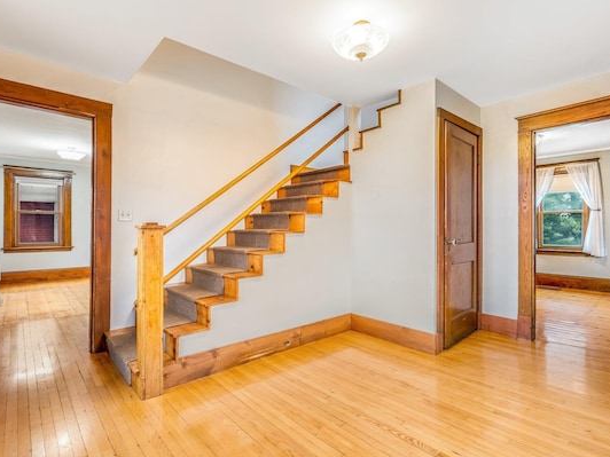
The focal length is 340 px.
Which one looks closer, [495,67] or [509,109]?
[495,67]

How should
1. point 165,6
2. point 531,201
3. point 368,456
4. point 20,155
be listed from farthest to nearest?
point 20,155
point 531,201
point 165,6
point 368,456

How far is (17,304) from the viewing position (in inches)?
193

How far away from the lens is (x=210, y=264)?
3.55 meters

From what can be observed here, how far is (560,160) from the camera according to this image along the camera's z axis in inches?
240

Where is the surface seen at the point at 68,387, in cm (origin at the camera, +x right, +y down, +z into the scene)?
(-161, 109, 236)

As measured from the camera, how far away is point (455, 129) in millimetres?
3151

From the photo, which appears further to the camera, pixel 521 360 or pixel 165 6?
pixel 521 360

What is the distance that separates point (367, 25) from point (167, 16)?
1237 millimetres

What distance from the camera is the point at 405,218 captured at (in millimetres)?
3164

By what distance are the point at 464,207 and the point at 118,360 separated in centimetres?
331

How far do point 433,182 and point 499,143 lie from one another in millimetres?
1164

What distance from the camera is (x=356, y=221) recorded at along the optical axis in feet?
11.9

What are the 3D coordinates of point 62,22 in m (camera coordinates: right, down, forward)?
(-1.54, -1.31, 2.18)

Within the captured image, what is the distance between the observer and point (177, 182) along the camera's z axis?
341 cm

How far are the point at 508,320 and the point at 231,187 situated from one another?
3145 mm

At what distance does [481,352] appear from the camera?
296 centimetres

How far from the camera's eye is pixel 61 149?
19.6ft

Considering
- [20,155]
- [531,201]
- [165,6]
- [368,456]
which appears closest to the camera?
[368,456]

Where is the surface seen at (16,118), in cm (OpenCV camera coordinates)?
(-368, -141, 441)

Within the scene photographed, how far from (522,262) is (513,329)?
68 centimetres

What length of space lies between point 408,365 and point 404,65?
243 centimetres

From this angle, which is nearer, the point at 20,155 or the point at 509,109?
the point at 509,109
